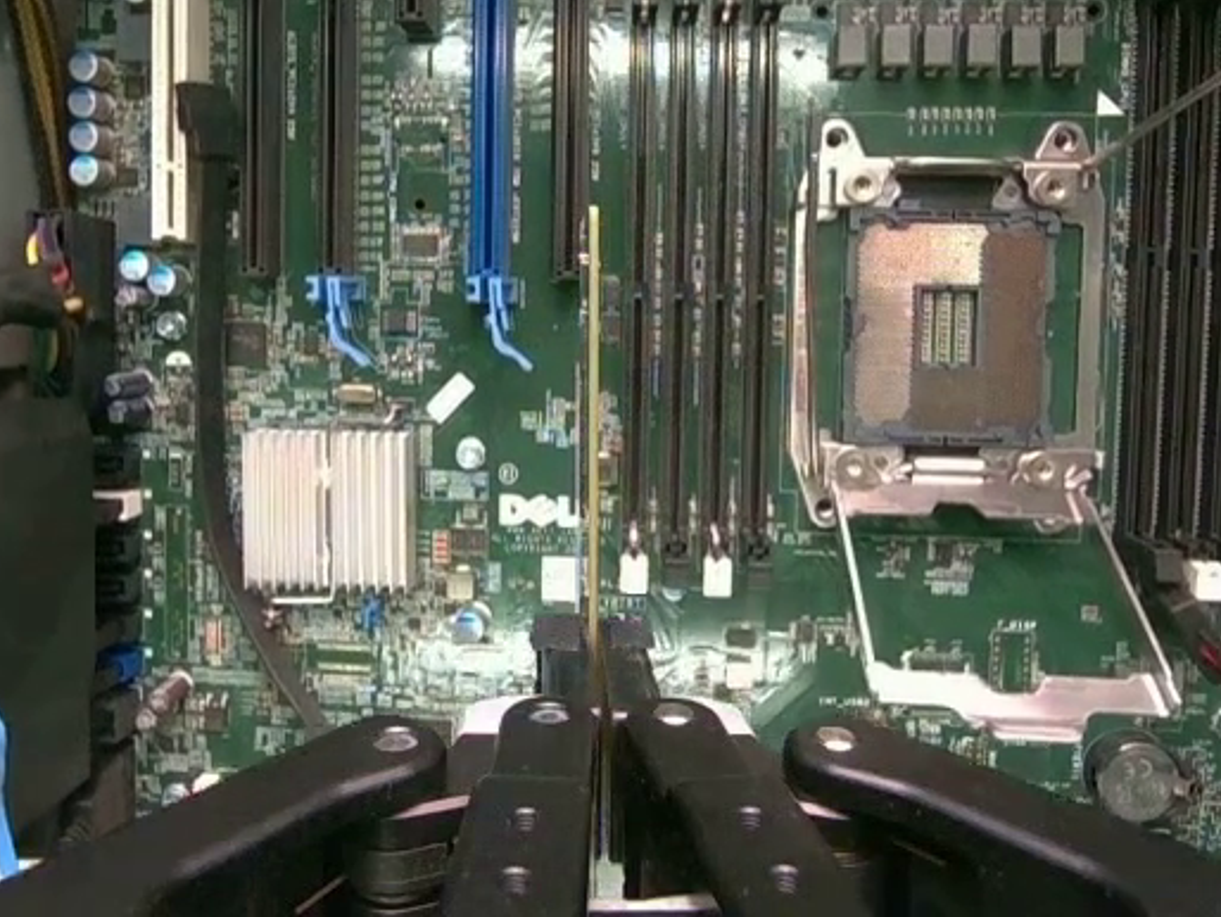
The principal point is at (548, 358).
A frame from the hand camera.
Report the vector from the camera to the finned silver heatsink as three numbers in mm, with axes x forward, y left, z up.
[245, 58, -36]
